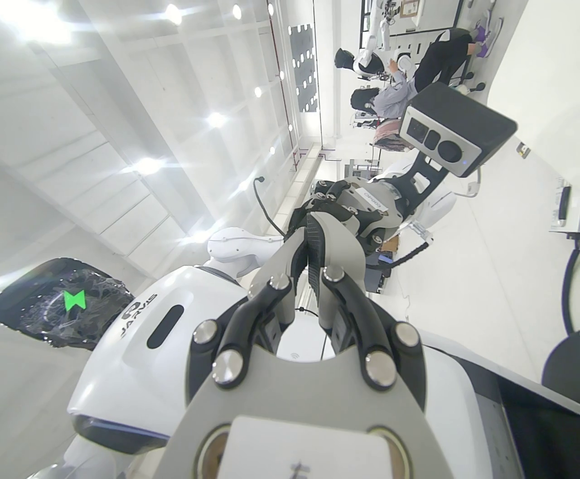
Pick the farther one: pixel [139, 166] or pixel [532, 76]. Format: JSON
Answer: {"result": "pixel [139, 166]"}
Estimate depth: pixel [384, 279]. Use cm. Format: JSON
Answer: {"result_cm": 475}
Give me the range from the camera to pixel [149, 68]. Use cm. Format: JSON
Answer: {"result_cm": 297}
Out of pixel [125, 58] and pixel [464, 457], which one is the farther away? Format: JSON
Answer: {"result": "pixel [125, 58]"}
